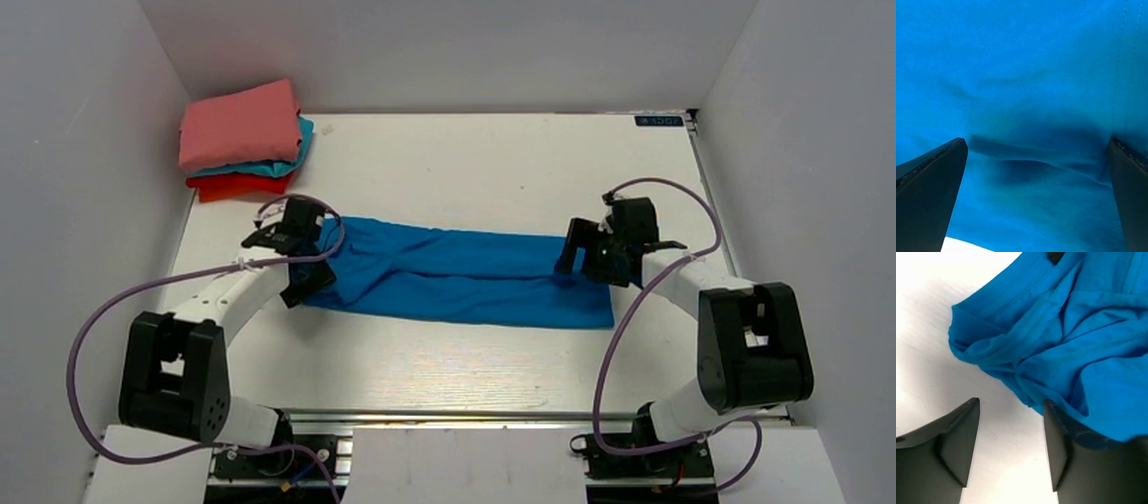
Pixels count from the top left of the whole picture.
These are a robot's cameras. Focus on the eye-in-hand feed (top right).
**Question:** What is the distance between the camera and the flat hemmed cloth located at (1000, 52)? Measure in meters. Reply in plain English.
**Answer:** Along the camera's viewing axis, the flat hemmed cloth located at (1000, 52) is 0.146 m out.

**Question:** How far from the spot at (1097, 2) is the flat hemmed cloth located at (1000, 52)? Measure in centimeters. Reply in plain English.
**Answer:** Taking depth into account, the flat hemmed cloth located at (1000, 52) and the spot at (1097, 2) are 5.7 cm apart.

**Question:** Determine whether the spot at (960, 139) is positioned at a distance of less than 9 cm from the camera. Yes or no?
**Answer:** no

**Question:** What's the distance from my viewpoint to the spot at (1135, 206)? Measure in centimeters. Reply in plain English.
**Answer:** The camera sees the spot at (1135, 206) at a depth of 10.2 cm.

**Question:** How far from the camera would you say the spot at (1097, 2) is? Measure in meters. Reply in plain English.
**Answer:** The distance between the lens and the spot at (1097, 2) is 0.120 m.

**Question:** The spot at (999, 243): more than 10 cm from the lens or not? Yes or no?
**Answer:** yes

